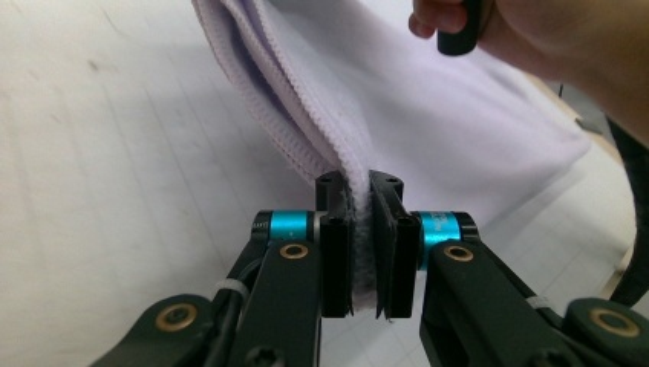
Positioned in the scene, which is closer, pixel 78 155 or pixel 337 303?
pixel 337 303

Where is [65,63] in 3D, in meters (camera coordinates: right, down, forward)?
(-0.140, -0.065, 0.177)

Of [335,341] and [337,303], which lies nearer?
[337,303]

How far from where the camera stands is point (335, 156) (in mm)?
97

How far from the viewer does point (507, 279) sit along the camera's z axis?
0.063 meters

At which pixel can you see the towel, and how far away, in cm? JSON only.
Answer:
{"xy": [429, 115], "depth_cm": 27.4}

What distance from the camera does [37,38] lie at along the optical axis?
7.07 inches

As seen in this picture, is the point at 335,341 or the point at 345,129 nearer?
the point at 345,129

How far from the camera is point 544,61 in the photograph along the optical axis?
0.189 metres

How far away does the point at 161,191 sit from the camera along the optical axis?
15.5cm

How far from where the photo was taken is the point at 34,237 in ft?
0.411

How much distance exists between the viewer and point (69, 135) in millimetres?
154

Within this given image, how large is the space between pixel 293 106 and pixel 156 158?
0.095 metres

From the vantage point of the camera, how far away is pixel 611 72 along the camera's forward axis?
0.169 m

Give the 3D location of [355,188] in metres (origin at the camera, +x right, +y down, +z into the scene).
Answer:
(0.009, 0.001, 0.093)

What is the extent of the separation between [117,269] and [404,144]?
0.195 metres

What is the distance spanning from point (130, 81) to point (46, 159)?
6.5 centimetres

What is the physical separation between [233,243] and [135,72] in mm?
121
